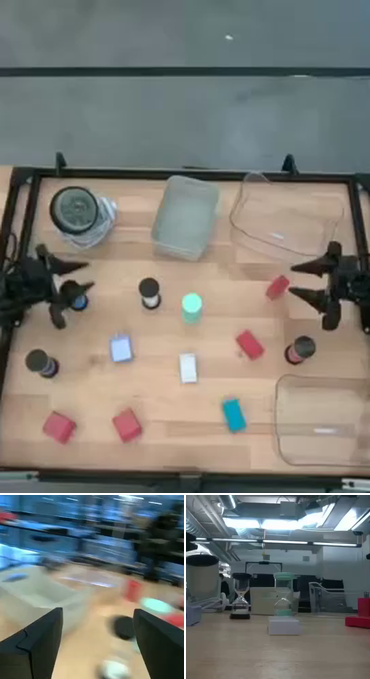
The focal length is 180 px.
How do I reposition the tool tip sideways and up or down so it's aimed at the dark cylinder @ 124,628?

right: 8.6 centimeters; down: 17.0 centimeters

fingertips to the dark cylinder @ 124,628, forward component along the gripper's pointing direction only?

24.1 centimeters

